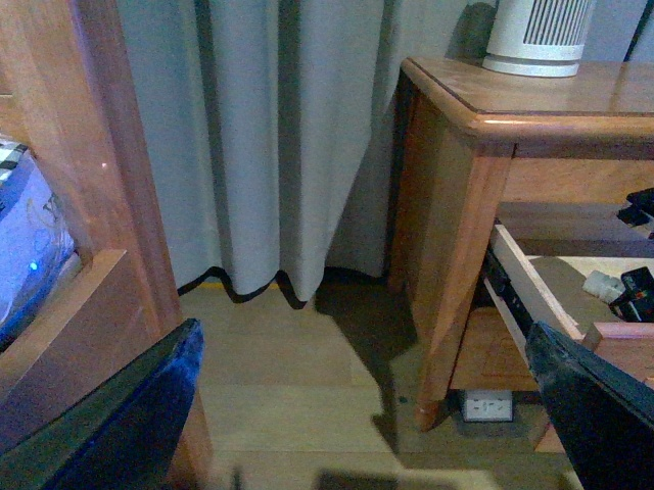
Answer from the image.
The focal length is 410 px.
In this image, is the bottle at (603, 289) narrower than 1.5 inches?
yes
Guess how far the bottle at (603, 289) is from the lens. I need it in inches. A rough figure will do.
about 16 inches
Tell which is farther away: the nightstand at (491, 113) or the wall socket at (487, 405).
the wall socket
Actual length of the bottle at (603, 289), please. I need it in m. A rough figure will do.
about 0.04 metres
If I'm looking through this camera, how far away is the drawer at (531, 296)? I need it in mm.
about 345 millimetres
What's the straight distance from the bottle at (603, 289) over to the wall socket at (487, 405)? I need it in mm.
about 331 millimetres
